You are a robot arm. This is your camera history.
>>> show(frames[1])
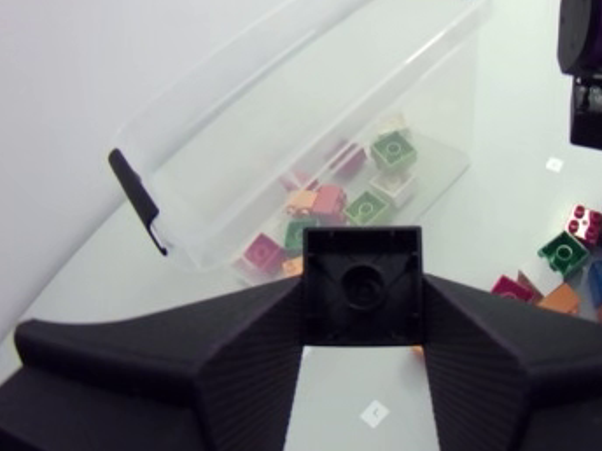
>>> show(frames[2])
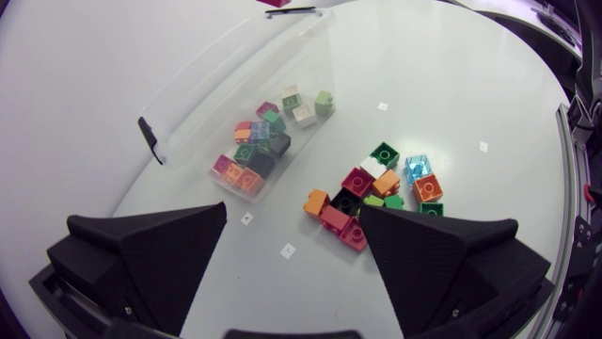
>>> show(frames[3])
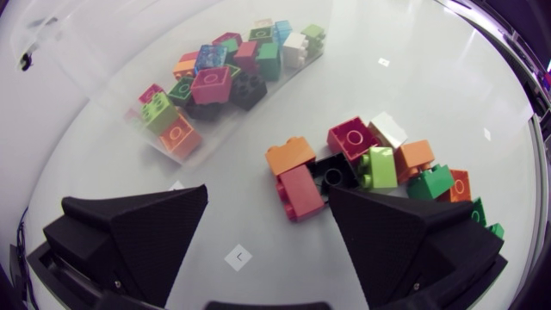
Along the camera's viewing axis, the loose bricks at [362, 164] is 130 millimeters out.
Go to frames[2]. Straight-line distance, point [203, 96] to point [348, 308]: 377 millimeters.
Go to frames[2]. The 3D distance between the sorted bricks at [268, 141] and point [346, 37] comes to 443 millimeters.
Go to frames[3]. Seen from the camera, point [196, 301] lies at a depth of 110 millimeters.
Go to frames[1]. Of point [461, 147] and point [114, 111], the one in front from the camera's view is point [461, 147].
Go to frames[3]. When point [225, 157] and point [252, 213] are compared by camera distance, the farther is point [225, 157].
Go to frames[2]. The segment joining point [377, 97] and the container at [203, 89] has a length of 309 millimeters.
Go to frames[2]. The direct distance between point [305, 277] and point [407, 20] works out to 725 millimeters.
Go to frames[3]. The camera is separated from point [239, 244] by 135 millimeters.
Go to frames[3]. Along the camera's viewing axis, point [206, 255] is 132 millimeters out.
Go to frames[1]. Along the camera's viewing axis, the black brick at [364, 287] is 104 millimeters out.
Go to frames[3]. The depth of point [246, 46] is 131 millimeters.
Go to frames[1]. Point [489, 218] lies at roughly 324 millimeters from the camera.
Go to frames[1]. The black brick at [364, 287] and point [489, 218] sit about 267 millimeters from each other.
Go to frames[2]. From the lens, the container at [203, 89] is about 326 millimeters away.
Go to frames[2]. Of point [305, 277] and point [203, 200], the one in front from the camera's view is point [305, 277].
